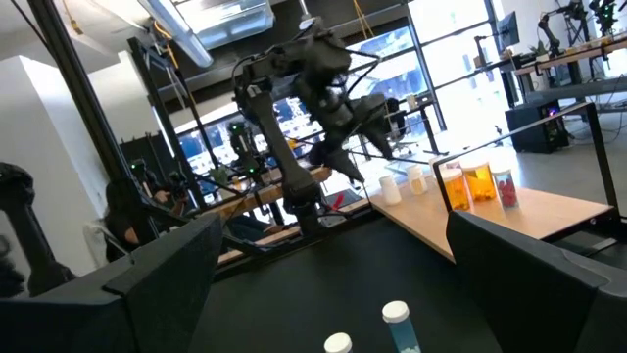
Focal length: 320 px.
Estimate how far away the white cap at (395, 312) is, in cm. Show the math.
True size ≈ 2.7 cm
Opposite edges: (382, 312), (409, 312)
Size in pixels = 409 − 382 = 27 px
Depth = focal length × true size / size in pixels = 320 × 2.7 / 27 = 32.0 cm
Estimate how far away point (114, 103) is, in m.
3.743
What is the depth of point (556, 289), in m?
0.066
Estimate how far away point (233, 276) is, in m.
0.783
